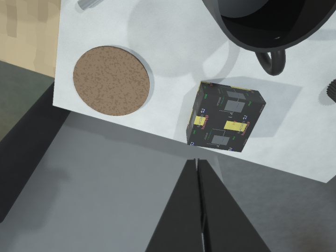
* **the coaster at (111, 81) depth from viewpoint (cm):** 26.8
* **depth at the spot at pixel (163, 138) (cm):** 85.0
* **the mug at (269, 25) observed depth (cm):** 18.6
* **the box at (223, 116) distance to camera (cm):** 26.5
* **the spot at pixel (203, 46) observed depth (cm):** 24.8
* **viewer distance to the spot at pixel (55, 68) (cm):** 26.5
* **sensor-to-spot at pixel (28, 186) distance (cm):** 53.0
